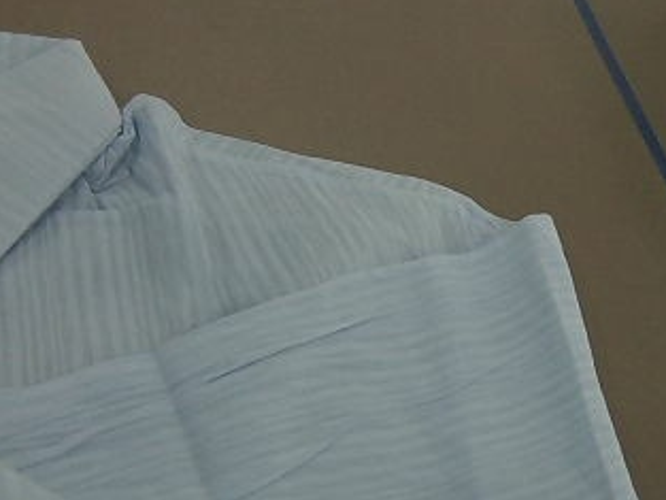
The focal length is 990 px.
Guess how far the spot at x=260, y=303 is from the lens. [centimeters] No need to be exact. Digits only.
34

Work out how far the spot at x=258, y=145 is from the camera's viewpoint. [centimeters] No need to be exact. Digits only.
38

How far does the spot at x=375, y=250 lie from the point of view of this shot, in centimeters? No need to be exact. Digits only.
37

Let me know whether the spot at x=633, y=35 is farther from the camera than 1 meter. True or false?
False

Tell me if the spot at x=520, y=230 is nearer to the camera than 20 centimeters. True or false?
False

